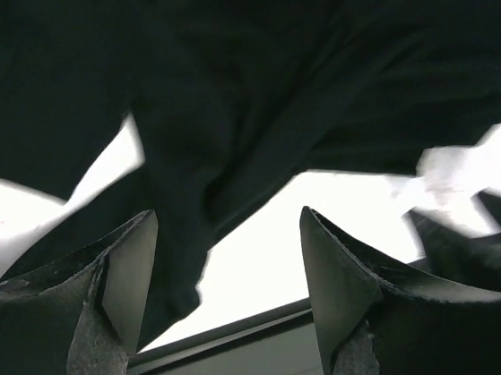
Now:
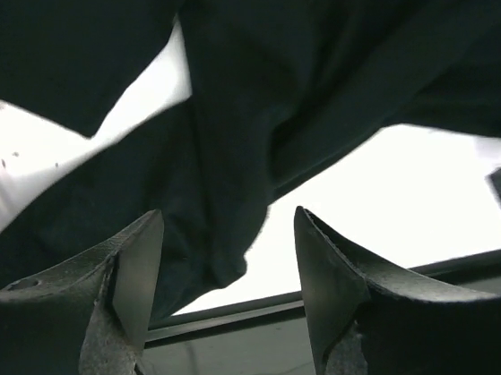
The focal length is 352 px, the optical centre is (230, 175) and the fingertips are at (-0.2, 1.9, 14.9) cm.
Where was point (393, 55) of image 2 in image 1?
[287, 123]
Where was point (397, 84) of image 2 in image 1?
[295, 143]
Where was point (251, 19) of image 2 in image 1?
[183, 106]
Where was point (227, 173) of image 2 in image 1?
[175, 222]
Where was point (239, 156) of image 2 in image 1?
[183, 207]
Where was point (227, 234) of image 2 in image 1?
[180, 270]
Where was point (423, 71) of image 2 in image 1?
[312, 133]
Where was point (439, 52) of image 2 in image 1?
[320, 119]
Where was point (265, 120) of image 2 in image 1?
[200, 178]
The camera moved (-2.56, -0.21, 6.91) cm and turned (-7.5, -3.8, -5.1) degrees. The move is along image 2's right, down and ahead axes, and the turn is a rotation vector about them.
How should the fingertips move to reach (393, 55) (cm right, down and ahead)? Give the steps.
Same point in image 1: (287, 123)
Lens distortion: small
With the camera's turn undone = (287, 123) rotated by (7.5, 3.8, 5.1) degrees = (320, 80)
Shift in x = 320 − 393 = -73 px
Pixels from centre = 320 − 230 = 90 px
Depth = (focal length × move right − pixels from centre × move ahead) ÷ shift = (352 × (-2.56) − 90 × 6.91) ÷ (-73) = (-901.12 − 621.9) ÷ (-73) = -1523.02 ÷ (-73) = 20.9 cm
Right of the camera = (x − centre x) × depth ÷ focal length = (393 − 230) × 20.9 ÷ 352 = 9.7 cm
Down from the camera = (y − centre y) × depth ÷ focal length = (55 − 175) × 20.9 ÷ 352 = -7.1 cm
Offset = (right, down, depth) − fingertips = (9.7, -7.1, 20.9) − (-0.2, 1.9, 14.9) = (9.9, -9.0, 6.0) cm
Between the fingers? no
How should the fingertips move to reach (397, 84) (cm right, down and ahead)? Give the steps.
Same point in image 1: (295, 143)
Lens distortion: small
With the camera's turn undone = (295, 143) rotated by (7.5, 3.8, 5.1) degrees = (326, 102)
Shift in x = 326 − 397 = -71 px
Pixels from centre = 326 − 230 = 96 px
Depth = (focal length × move right − pixels from centre × move ahead) ÷ shift = (352 × (-2.56) − 96 × 6.91) ÷ (-71) = (-901.12 − 663.36) ÷ (-71) = -1564.48 ÷ (-71) = 22.0 cm
Right of the camera = (x − centre x) × depth ÷ focal length = (397 − 230) × 22.0 ÷ 352 = 10.4 cm
Down from the camera = (y − centre y) × depth ÷ focal length = (84 − 175) × 22.0 ÷ 352 = -5.7 cm
Offset = (right, down, depth) − fingertips = (10.4, -5.7, 22.0) − (-0.2, 1.9, 14.9) = (10.6, -7.6, 7.1) cm
Between the fingers? no
